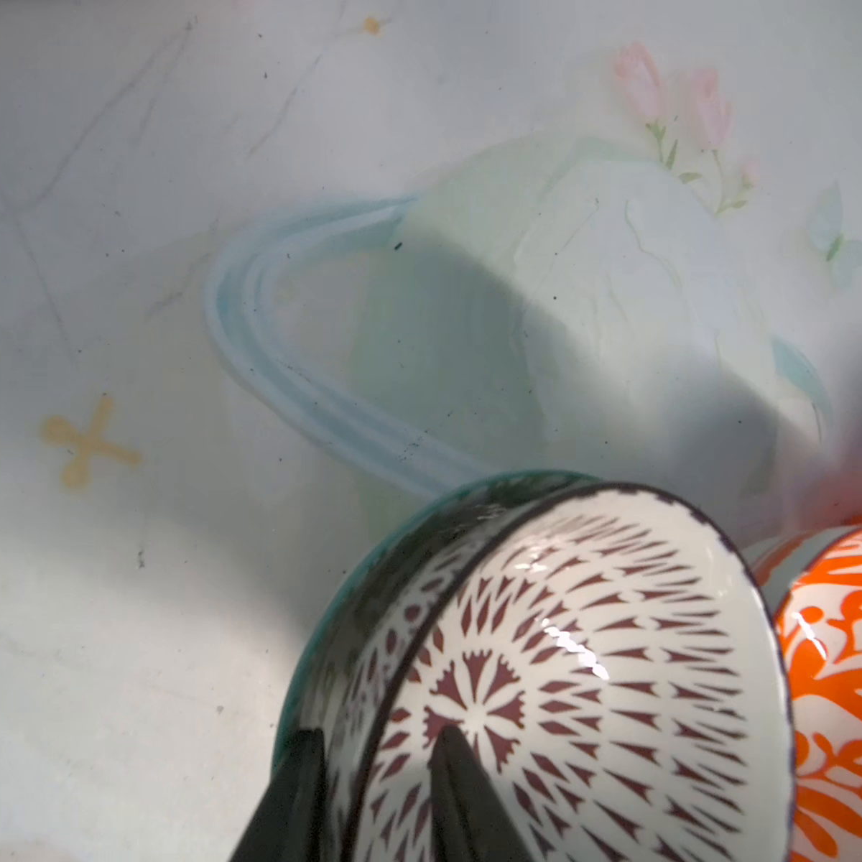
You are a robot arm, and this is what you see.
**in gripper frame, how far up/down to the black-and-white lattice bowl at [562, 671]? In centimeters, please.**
2.9 down

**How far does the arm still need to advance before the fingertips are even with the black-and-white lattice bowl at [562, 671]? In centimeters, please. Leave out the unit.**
3.9

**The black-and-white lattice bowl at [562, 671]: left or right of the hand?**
right

